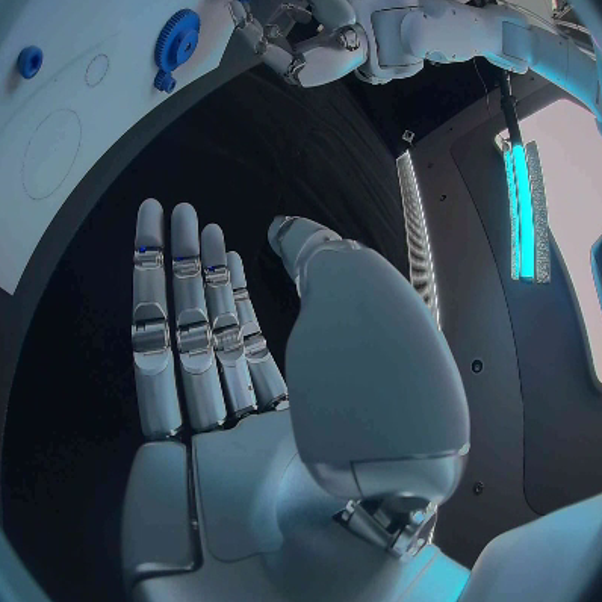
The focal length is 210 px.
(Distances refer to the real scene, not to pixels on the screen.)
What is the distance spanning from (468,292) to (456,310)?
0.556 ft

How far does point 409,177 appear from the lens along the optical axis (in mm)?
2322

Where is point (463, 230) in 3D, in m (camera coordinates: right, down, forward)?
(1.586, -0.528, 1.563)

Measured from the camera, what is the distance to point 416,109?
6.436ft

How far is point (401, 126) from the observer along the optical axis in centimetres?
218.4

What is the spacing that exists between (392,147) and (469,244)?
5.530 ft

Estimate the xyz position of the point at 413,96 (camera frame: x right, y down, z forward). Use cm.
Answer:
(146.4, -207.6, 184.4)

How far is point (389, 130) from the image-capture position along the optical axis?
226.9 centimetres

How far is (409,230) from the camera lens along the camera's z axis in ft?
6.960

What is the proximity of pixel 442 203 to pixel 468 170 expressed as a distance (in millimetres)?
440

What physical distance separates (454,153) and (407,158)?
0.760 m

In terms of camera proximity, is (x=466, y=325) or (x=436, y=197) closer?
(x=466, y=325)

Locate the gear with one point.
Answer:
[176, 43]

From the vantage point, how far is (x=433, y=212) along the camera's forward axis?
1912 mm

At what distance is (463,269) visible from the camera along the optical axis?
1502mm

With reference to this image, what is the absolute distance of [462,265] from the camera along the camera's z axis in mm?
1522
